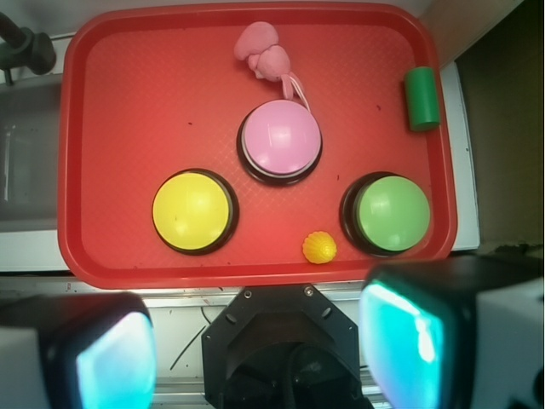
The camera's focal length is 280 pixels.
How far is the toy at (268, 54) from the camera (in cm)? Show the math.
True size ~ 7.9 cm
Opposite edges: (244, 32), (303, 88)
Size in pixels = sqrt((303 - 244)**2 + (88 - 32)**2) = 81 px
Depth = focal length * true size / size in pixels = 280 * 7.9 / 81 = 27.3 cm
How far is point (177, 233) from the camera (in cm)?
25.7
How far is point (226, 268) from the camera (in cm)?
28.2
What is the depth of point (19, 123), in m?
0.300
